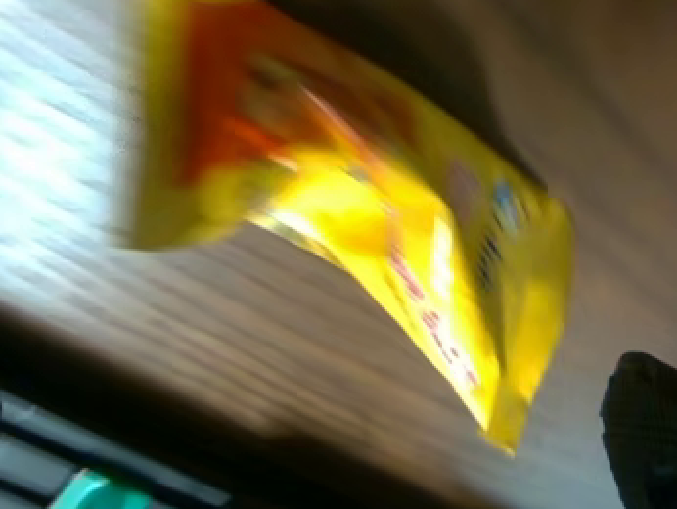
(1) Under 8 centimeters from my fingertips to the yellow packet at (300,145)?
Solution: yes
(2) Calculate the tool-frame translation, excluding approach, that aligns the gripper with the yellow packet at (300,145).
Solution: right 0.1 centimeters and up 2.6 centimeters
